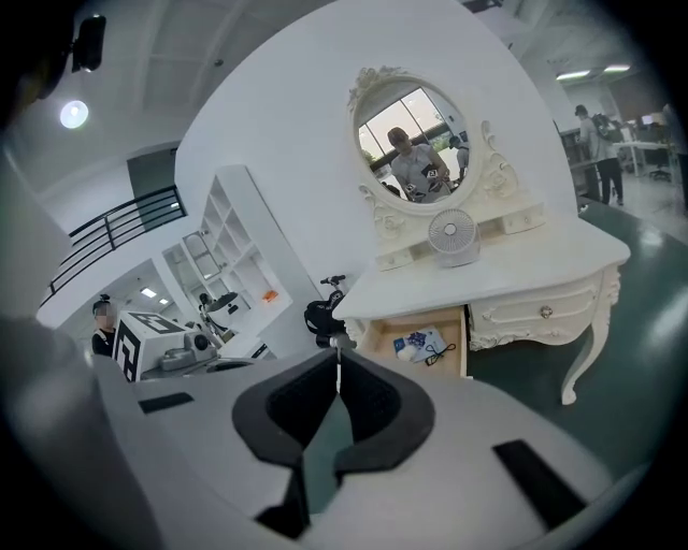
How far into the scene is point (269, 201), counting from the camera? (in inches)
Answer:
44.2 inches
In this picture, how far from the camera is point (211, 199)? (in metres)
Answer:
1.083 metres
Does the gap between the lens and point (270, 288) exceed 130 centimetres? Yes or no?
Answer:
Yes
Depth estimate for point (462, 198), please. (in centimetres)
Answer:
53.1 centimetres
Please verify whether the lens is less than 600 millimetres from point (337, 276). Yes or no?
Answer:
No
